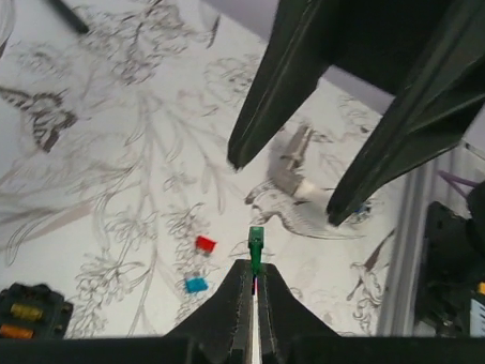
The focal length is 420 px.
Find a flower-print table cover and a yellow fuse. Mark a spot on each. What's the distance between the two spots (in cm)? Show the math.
Flower-print table cover: at (75, 172), depth ≈ 39.8 cm
Yellow fuse: at (30, 314), depth ≈ 28.4 cm
Offset across the image ≈ 11.1 cm
Depth offset = 39.8 − 28.4 = 11.4 cm
Distance = √(offset across the image² + depth offset²) = √(11.1² + 11.4²) = 15.9 cm
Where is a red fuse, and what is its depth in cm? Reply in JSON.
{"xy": [203, 244], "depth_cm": 40.9}
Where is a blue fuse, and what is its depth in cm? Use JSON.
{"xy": [194, 285], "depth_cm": 38.1}
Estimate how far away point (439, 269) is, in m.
0.513
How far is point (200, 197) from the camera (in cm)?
44.3
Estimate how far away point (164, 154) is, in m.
0.454
